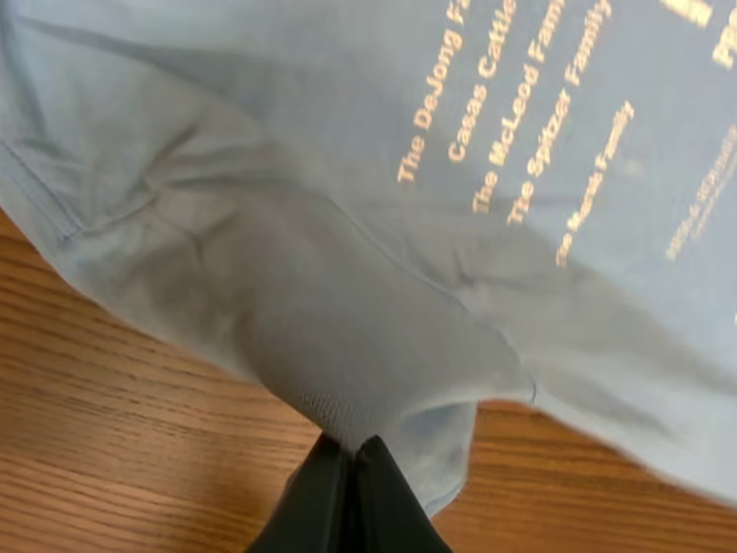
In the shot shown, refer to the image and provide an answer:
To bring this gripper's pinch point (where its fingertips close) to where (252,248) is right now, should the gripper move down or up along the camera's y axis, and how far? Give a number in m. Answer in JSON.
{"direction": "up", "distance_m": 0.046}

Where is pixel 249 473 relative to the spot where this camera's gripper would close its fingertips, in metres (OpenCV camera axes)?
(-0.059, 0.070, 0.164)

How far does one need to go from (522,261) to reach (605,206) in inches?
2.01

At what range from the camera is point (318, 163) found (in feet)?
0.728

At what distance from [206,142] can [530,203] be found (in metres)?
0.154

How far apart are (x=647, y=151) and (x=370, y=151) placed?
0.463 ft

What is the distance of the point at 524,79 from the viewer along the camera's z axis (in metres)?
0.231

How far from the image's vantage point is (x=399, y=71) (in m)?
0.219

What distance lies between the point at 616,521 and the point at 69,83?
0.376m

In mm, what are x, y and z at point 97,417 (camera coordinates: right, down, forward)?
(-132, 68, 237)

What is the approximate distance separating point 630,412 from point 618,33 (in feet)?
0.667

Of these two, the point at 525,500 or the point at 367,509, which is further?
the point at 525,500

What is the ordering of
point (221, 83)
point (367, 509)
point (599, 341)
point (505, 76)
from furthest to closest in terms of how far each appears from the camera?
point (599, 341)
point (505, 76)
point (221, 83)
point (367, 509)

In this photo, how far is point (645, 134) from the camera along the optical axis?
249 millimetres

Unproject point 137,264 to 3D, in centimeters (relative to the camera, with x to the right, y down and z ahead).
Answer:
(-10.1, -0.5, 21.4)

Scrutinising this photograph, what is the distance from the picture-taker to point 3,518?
0.241 meters

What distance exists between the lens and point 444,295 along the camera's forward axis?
0.251 metres

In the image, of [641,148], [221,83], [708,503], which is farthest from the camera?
[708,503]

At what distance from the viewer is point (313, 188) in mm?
225

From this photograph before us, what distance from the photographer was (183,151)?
0.208m

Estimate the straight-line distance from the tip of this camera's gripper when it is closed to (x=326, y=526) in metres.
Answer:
0.035

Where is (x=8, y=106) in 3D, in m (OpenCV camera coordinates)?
(-0.142, -0.067, 0.191)

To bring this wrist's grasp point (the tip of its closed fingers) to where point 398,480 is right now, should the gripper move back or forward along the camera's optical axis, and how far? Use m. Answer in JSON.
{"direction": "back", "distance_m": 0.022}

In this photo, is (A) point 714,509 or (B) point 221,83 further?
(A) point 714,509

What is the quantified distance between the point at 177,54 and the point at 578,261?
8.32 inches

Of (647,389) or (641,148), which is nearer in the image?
(641,148)

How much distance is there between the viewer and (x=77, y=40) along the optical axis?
19.1 centimetres
